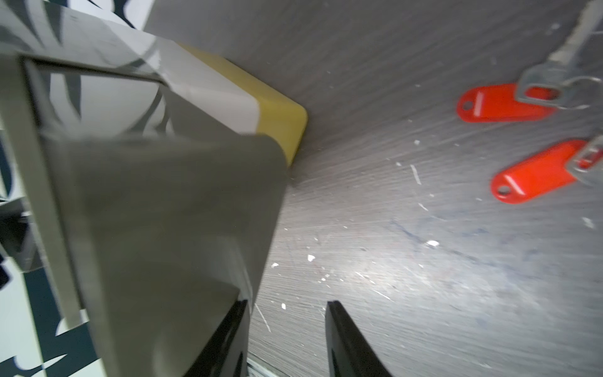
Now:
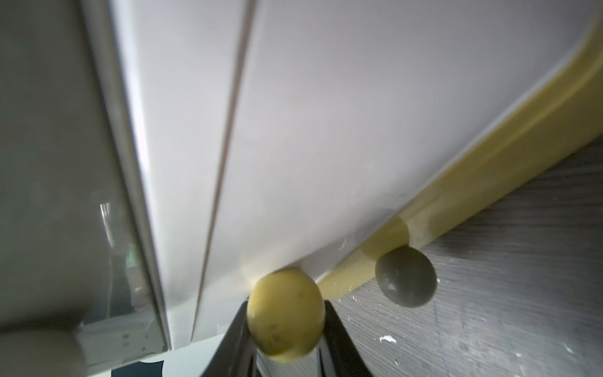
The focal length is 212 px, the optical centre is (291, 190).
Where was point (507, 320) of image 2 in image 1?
[309, 233]
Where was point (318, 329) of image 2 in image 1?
moved
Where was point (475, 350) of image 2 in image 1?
[304, 250]
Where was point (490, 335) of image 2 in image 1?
[306, 242]
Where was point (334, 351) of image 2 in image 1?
on the gripper
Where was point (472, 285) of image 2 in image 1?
[300, 224]
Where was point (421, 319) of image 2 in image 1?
[289, 247]
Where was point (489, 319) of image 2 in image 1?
[305, 236]
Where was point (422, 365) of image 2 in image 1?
[292, 267]
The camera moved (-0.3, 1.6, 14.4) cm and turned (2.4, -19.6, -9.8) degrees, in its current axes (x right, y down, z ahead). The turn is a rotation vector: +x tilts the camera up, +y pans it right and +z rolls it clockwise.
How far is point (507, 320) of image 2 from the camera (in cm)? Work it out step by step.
Same point in image 1: (309, 233)
Lens distortion: small, but non-square pixels can throw off triangulation
Depth by eye ≈ 10.1 cm
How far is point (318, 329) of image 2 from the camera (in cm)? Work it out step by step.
Same point in image 1: it moved, so can't triangulate
Depth by eye ≈ 7.6 cm
